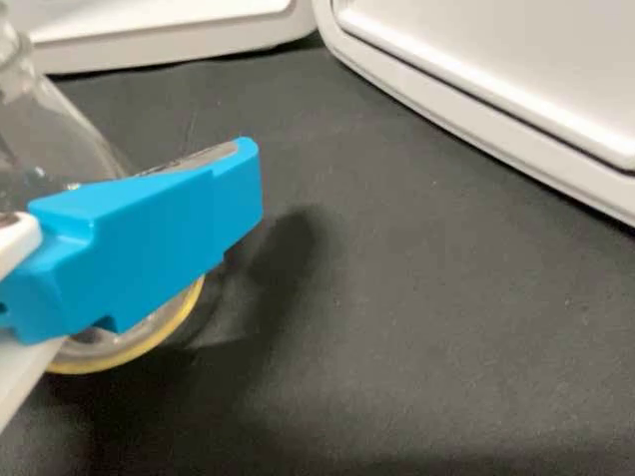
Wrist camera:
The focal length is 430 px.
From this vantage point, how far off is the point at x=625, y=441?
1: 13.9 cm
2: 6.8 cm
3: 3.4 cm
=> 1
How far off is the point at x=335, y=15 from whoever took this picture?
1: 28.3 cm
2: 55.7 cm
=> 1
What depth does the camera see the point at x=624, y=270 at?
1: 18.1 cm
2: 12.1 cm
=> 1
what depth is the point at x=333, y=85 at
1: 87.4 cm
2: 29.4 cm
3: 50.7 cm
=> 2
